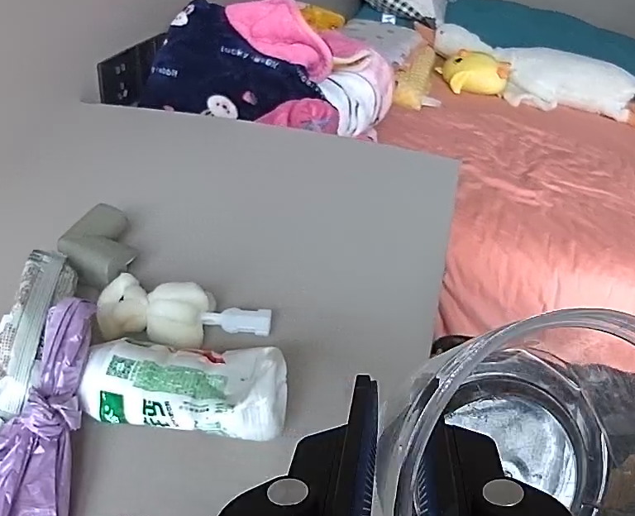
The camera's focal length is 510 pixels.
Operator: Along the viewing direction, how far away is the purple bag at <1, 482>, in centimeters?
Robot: 18.1
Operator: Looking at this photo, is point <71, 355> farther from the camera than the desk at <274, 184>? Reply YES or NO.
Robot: NO
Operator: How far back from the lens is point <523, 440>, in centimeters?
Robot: 14.6
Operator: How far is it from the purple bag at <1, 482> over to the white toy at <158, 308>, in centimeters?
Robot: 14.1
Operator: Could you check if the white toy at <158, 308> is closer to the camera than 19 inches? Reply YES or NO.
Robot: YES
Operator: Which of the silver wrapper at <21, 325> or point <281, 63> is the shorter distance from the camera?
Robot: silver wrapper at <21, 325>
